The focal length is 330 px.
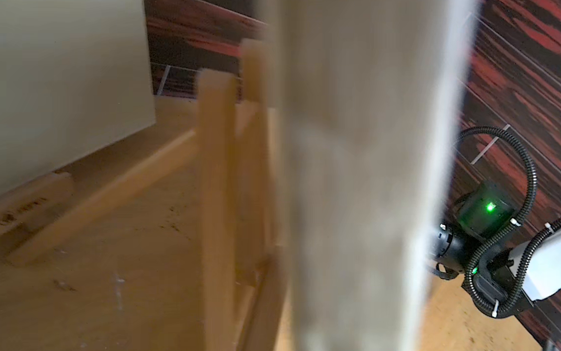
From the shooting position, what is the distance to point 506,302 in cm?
36.2

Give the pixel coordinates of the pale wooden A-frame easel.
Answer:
[224,250]

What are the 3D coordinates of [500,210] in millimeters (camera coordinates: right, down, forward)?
(271, 40, 369)

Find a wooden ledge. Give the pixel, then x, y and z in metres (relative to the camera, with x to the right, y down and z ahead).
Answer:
(22, 215), at (-0.200, 0.031, 0.299)

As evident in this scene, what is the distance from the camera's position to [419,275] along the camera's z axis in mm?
64

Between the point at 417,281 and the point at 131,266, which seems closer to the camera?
the point at 417,281

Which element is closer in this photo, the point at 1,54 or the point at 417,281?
the point at 417,281

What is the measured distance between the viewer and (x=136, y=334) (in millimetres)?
311

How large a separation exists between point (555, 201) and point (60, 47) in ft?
2.613

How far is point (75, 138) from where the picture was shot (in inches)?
13.97

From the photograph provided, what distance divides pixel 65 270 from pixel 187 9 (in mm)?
367

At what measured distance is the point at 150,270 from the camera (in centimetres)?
35.8

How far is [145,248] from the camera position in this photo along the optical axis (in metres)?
0.373

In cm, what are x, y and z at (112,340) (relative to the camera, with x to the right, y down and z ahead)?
(-13.8, 13.1, 30.1)

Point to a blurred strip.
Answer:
[365,149]

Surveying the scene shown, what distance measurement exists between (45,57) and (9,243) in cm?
15.0

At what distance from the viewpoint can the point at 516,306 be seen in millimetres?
364

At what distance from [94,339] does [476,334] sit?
55.5cm

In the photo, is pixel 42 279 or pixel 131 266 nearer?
pixel 42 279

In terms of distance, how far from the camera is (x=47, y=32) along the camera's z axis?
30.8cm
